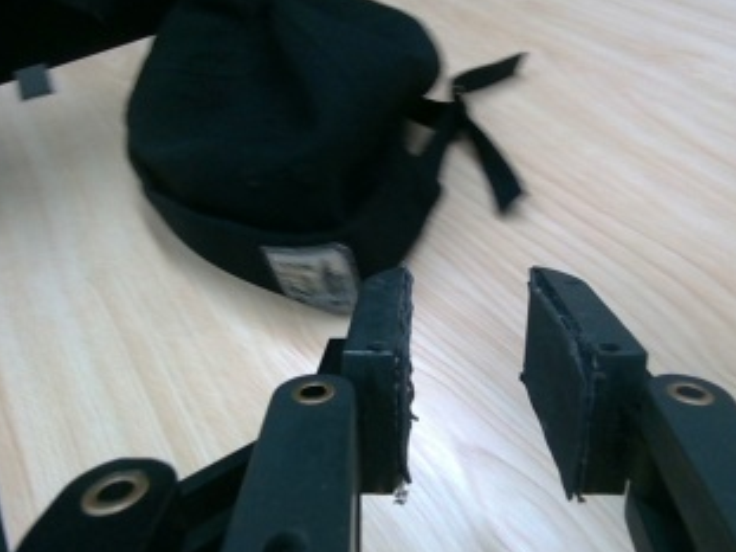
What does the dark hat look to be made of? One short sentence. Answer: It looks like it's made of fabric.
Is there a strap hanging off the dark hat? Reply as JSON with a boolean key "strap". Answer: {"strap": true}
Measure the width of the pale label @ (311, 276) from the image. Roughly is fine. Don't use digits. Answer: thirty-four millimetres
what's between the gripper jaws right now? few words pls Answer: Nothing, the jaws are empty
